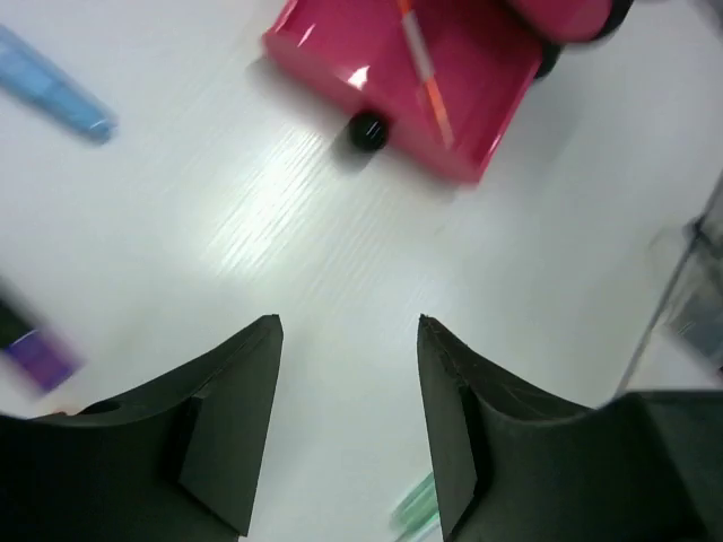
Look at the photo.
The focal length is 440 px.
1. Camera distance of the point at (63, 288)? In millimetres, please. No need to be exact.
268 mm
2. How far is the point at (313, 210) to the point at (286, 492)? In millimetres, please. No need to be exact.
197 mm
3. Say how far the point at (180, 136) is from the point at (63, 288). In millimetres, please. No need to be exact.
119 mm
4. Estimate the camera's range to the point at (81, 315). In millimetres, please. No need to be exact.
270 mm
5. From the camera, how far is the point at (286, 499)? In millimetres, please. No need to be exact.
304 mm
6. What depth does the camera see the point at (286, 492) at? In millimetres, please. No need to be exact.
304 mm
